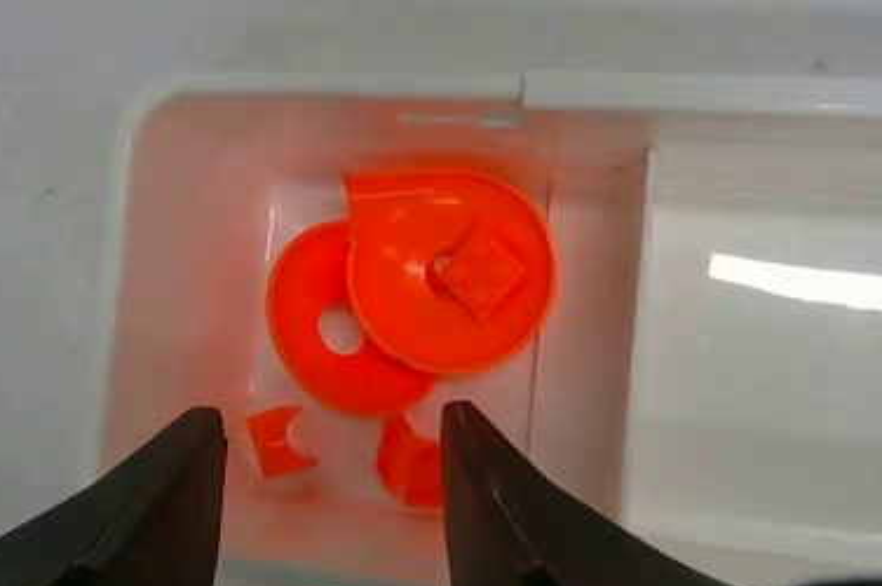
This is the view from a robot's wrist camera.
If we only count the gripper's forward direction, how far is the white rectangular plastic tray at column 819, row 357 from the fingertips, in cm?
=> Approximately 4.0 cm.
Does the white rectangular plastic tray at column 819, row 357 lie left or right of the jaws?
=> Right.
